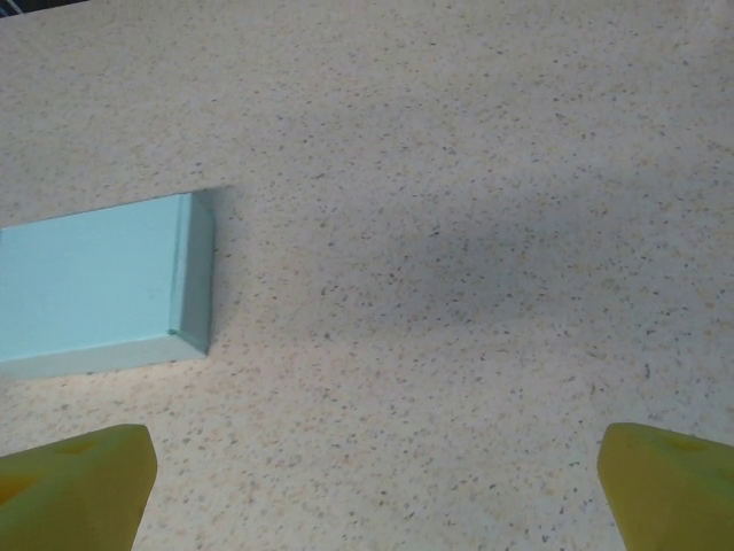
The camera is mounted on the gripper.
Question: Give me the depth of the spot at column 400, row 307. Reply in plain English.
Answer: The spot at column 400, row 307 sits 295 mm from the camera.

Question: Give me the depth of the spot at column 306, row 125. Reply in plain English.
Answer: The spot at column 306, row 125 sits 370 mm from the camera.

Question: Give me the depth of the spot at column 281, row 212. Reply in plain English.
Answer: The spot at column 281, row 212 sits 340 mm from the camera.

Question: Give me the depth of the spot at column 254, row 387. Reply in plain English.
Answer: The spot at column 254, row 387 sits 290 mm from the camera.

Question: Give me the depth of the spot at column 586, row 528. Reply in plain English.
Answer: The spot at column 586, row 528 sits 231 mm from the camera.

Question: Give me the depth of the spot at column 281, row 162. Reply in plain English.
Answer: The spot at column 281, row 162 sits 359 mm from the camera.

